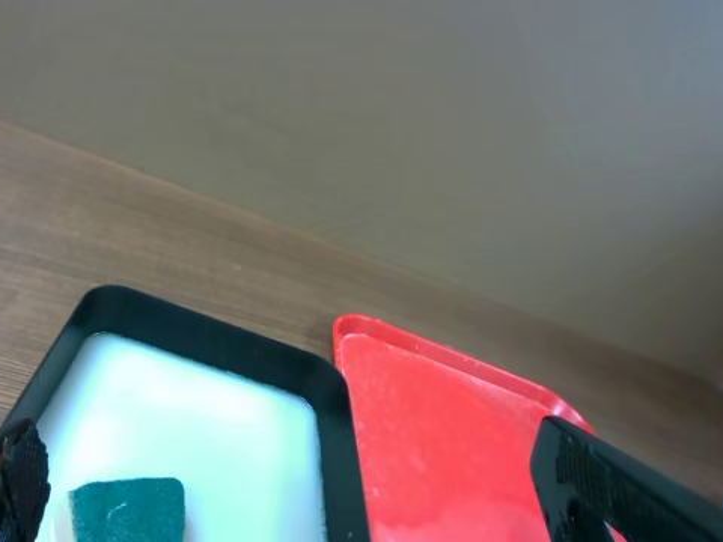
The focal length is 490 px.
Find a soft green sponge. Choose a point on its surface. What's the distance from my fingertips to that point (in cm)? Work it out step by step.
Where the fingertips would meet: at (286, 444), depth ≈ 9.5 cm
Soft green sponge: at (127, 511), depth ≈ 21.3 cm
Forward = object depth - fingertip depth = 21.3 - 9.5 = 11.8 cm
Right of the fingertips ≈ -7.1 cm
Down from the fingertips ≈ 7.1 cm
Straight-line distance = sqrt(forward^2 + right^2 + down^2) = sqrt(11.8^2 + (-7.1)^2 + 7.1^2) = 15.5 cm
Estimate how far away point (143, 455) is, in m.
0.271
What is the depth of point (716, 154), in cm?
63.9
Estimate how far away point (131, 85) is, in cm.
53.8
